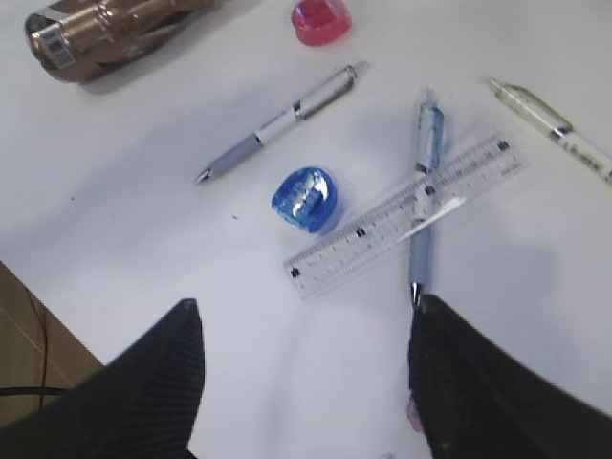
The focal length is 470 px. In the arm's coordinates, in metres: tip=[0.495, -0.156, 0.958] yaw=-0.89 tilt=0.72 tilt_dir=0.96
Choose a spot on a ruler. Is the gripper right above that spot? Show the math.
Ruler: at (323, 267)
Going straight down, the gripper lands at: (365, 322)
Error right in the image ~ -0.025 m
Error up in the image ~ 0.034 m
Image right, in the arm's axes = (cos(yaw), sin(yaw)) = (cos(-0.89), sin(-0.89)) = (0.629, -0.777)
Image up, in the arm's axes = (-sin(yaw), cos(yaw)) = (0.777, 0.629)
Move = error right * image right + error up * image up = -0.025 * (0.629, -0.777) + 0.034 * (0.777, 0.629) = (0.011, 0.041) m
Target = tip + move = (0.495, -0.156) + (0.011, 0.041) = (0.506, -0.115) m
Length of the move = sqrt(0.011**2 + 0.041**2) = 0.042 m
Lined up (within 0.02 m)? 0.042 >= 0.02, so no
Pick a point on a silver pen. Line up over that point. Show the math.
Silver pen: at (340, 81)
Going straight down, the gripper lands at: (365, 322)
Error right in the image ~ -0.011 m
Error up in the image ~ 0.166 m
Image right, in the arm's axes = (cos(yaw), sin(yaw)) = (cos(-0.89), sin(-0.89)) = (0.629, -0.777)
Image up, in the arm's axes = (-sin(yaw), cos(yaw)) = (0.777, 0.629)
Move = error right * image right + error up * image up = -0.011 * (0.629, -0.777) + 0.166 * (0.777, 0.629) = (0.122, 0.113) m
Target = tip + move = (0.495, -0.156) + (0.122, 0.113) = (0.617, -0.043) m
Length of the move = sqrt(0.122**2 + 0.113**2) = 0.166 m
Lined up to begin with (within 0.02 m)? 0.166 >= 0.02, so no
